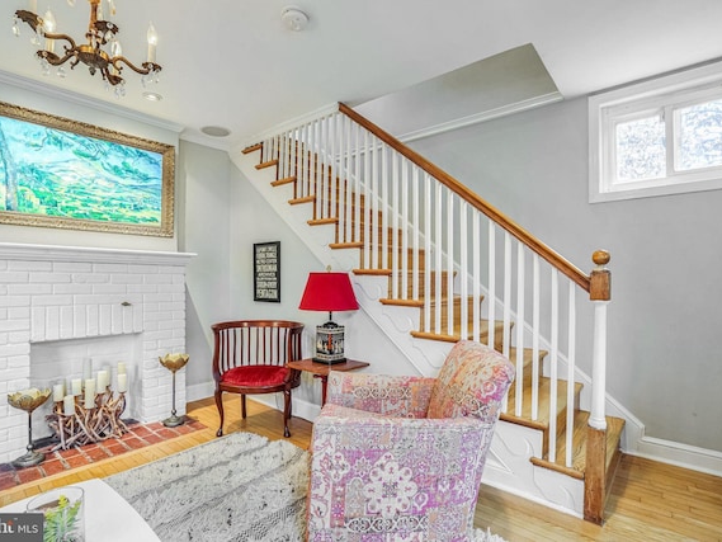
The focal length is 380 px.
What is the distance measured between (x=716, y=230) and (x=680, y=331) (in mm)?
667

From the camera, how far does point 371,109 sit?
158 inches

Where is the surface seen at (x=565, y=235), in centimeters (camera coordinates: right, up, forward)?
(154, 27, 288)

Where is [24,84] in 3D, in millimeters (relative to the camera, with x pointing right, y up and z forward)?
(-2393, 1327, 2717)

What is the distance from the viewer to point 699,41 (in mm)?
2170

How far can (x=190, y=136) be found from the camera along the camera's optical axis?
3.74 meters

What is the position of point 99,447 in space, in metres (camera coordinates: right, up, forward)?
(-1.85, -1.25, 2.70)

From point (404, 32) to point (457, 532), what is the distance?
97.1 inches

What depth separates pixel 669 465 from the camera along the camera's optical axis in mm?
2450

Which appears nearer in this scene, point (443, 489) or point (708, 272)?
point (443, 489)

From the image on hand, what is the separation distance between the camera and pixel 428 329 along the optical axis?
2478mm

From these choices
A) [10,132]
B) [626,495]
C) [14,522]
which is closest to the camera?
[14,522]

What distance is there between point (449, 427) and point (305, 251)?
7.24 feet

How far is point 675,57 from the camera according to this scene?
2333mm

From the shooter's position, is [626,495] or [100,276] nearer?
[626,495]

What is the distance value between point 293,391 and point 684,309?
9.67ft

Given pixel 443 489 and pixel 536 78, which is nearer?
pixel 443 489

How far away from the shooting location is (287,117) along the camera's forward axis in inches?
133

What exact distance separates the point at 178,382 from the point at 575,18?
12.5 feet

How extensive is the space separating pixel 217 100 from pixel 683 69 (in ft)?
10.7

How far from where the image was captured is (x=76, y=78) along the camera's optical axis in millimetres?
2701

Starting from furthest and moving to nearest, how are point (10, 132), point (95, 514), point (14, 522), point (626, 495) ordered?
point (10, 132) > point (626, 495) > point (95, 514) > point (14, 522)

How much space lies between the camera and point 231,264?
4073 mm
